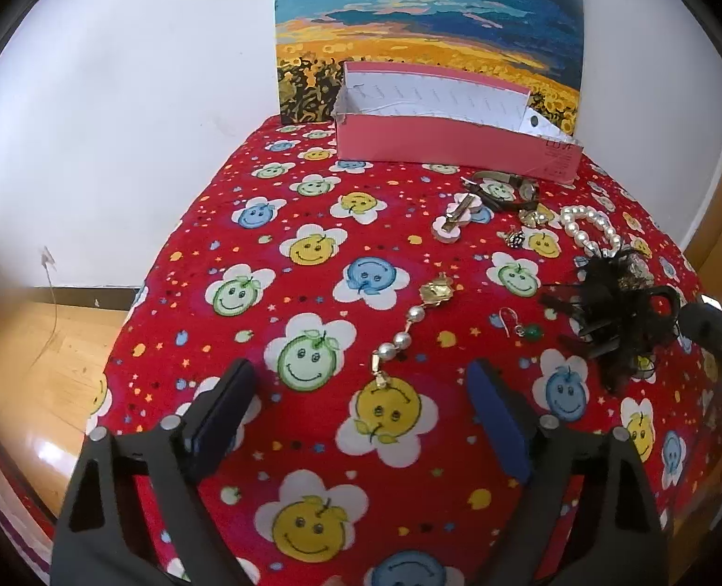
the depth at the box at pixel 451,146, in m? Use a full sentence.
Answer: The camera depth at the box at pixel 451,146 is 0.233 m.
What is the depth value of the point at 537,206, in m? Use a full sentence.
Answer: Seen from the camera, the point at 537,206 lies at a depth of 0.213 m.
